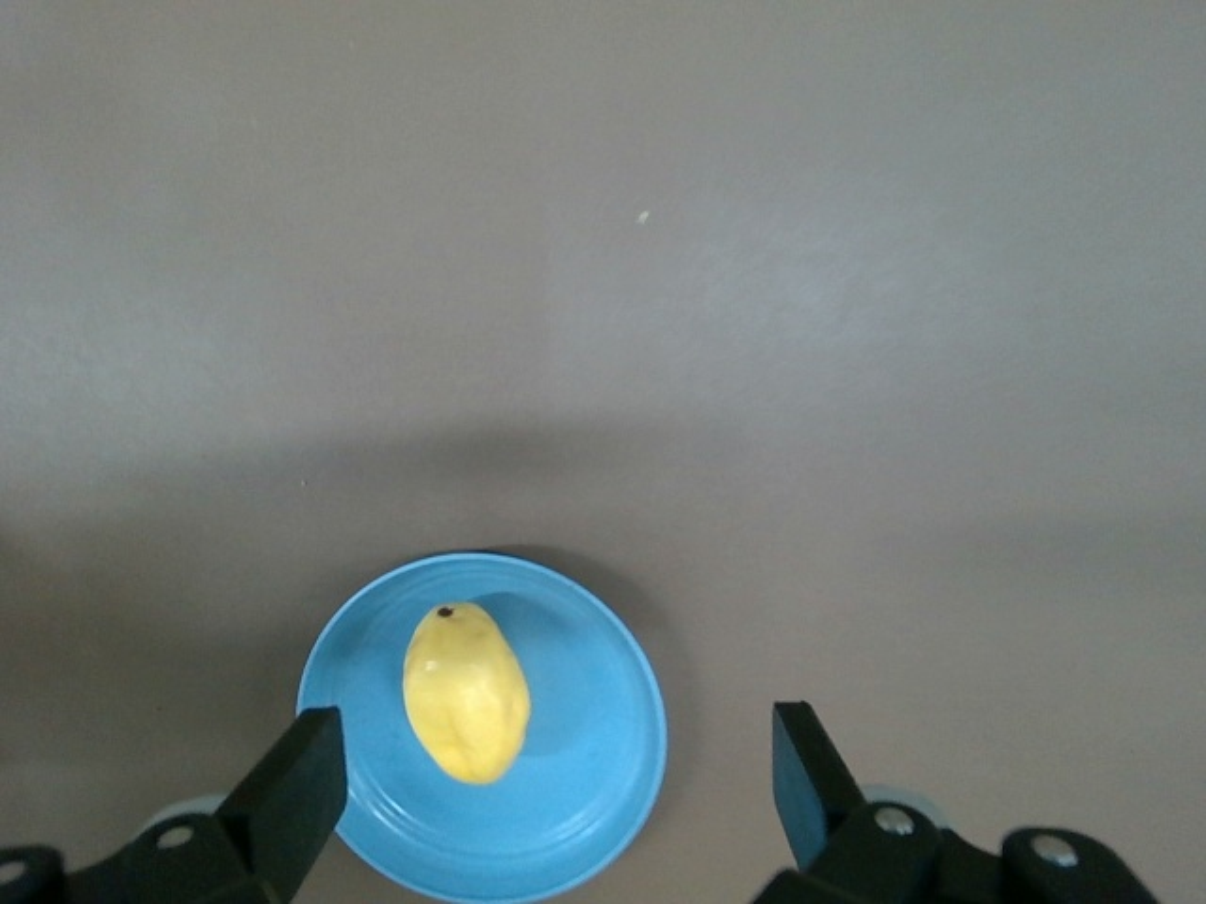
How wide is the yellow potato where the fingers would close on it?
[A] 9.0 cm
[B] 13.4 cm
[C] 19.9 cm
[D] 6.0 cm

D

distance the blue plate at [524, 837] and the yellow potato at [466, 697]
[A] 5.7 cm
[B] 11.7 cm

B

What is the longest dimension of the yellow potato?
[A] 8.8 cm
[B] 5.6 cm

A

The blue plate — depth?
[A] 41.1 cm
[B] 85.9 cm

A

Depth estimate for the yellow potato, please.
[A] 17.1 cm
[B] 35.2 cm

B

